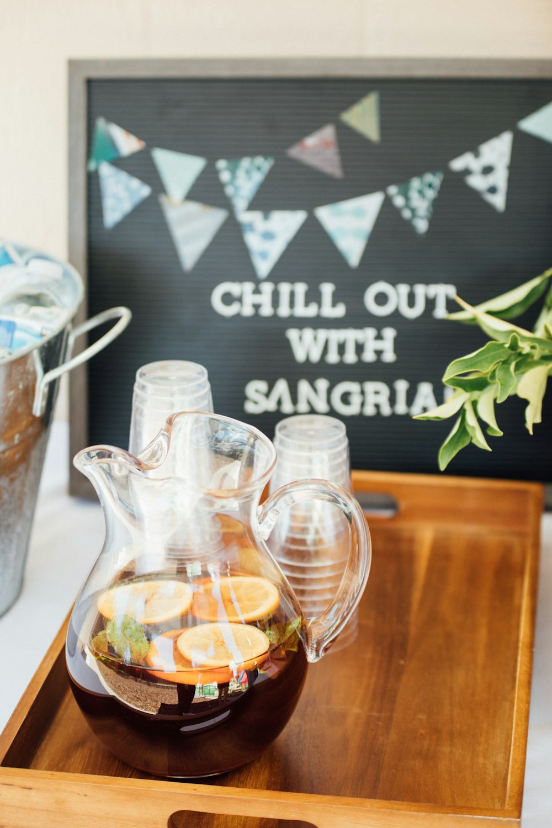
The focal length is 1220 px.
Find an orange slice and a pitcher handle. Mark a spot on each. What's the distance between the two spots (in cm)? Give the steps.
Orange slice: at (185, 668), depth ≈ 74.9 cm
Pitcher handle: at (355, 560), depth ≈ 82.0 cm
Offset across the image ≈ 12.4 cm
Depth offset = 82.0 − 74.9 = 7.1 cm
Straight-line distance = √(offset across the image² + depth offset²) = √(12.4² + 7.1²) = 14.3 cm
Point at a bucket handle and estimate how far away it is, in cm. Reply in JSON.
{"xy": [84, 354], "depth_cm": 99.8}
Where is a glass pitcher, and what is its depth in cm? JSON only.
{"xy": [198, 601], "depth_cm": 76.8}
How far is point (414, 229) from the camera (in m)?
1.192
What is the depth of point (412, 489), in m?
1.187
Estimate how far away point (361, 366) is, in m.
1.226
